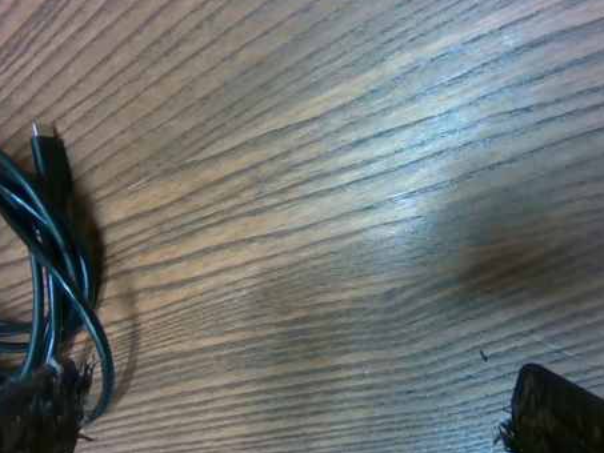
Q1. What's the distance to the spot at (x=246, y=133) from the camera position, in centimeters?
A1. 16.3 centimeters.

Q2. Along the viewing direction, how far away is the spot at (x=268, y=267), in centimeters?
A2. 16.4 centimeters.

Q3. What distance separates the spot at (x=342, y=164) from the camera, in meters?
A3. 0.151 meters.

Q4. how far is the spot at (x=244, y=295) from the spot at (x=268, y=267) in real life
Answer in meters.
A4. 0.016 meters.

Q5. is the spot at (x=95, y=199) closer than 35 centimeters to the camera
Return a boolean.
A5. True

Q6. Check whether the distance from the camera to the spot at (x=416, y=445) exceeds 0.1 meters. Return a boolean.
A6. True

